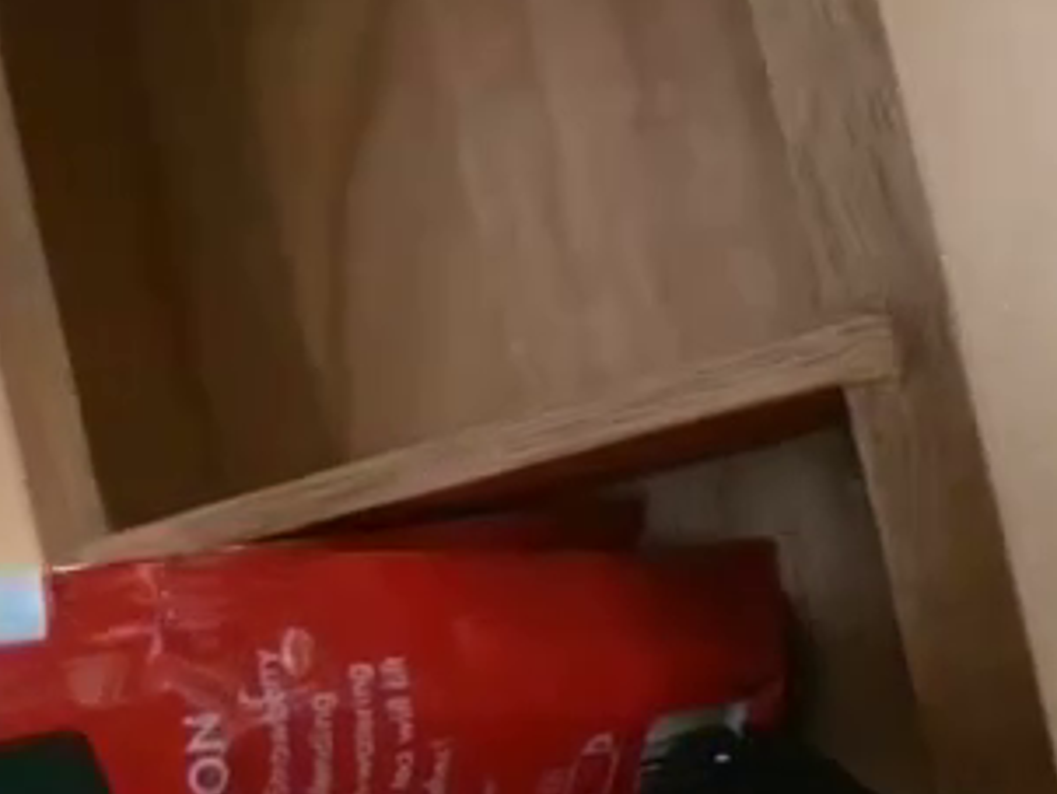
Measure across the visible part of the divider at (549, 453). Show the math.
Physical size ~ 5.6 cm
Endpoints: (241, 542), (897, 354)
Apparent size = sqrt((897 - 241)**2 + (542 - 354)**2) = 682 px
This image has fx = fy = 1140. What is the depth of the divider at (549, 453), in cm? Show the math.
Distance = focal length * physical size / apparent size = 1140 * 5.6 / 682 = 9.4 cm
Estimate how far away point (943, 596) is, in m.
0.089
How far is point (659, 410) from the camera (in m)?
0.089
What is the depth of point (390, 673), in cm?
8.4
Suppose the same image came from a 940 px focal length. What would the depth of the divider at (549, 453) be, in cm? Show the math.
Distance = focal length * physical size / apparent size = 940 * 5.6 / 682 = 7.7 cm
